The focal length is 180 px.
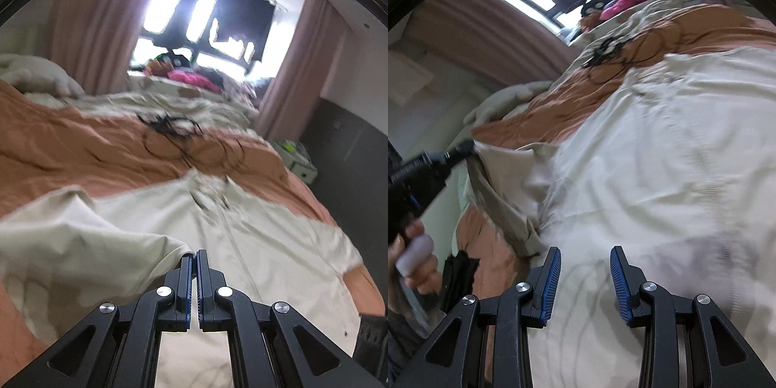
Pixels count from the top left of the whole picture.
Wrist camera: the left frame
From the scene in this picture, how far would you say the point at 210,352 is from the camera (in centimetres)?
18.7

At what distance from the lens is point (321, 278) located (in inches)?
14.72

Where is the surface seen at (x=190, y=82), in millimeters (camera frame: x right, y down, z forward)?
(-31, -948, 1353)

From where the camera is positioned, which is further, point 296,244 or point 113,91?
point 113,91

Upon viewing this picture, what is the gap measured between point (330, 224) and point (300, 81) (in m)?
1.35

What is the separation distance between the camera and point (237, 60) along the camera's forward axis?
73.60 inches

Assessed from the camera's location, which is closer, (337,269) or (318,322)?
(318,322)

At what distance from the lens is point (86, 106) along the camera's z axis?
2.329 feet

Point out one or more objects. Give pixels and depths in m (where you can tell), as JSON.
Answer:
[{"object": "dark wall", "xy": [370, 179]}, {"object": "lifted sleeve", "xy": [72, 239]}, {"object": "orange bedspread", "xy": [42, 149], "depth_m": 0.393}]

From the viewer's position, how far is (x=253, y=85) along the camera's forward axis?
5.488 ft

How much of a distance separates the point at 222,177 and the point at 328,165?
1.47 metres

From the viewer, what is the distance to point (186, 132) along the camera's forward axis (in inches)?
25.30

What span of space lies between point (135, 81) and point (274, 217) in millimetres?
1277

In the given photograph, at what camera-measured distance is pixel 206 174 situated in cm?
61.5

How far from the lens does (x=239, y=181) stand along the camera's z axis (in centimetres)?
65.0

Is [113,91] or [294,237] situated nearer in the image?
[294,237]

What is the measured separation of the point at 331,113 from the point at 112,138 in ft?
6.45

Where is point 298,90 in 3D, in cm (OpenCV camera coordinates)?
(96.5, -97.8, 130.7)
